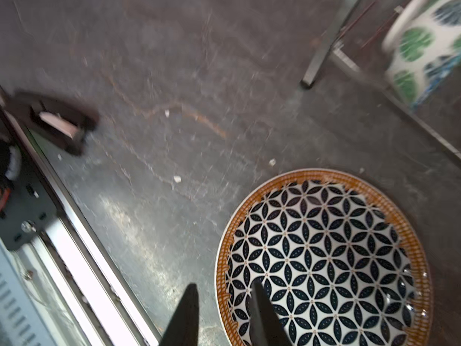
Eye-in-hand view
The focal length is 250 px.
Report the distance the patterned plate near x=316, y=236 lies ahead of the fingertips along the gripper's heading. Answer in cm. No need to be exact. 13 cm
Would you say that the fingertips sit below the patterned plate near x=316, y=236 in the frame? yes
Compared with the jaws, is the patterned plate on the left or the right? right
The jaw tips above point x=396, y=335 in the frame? yes
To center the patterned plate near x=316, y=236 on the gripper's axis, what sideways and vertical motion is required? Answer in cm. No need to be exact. right by 10 cm / down by 10 cm
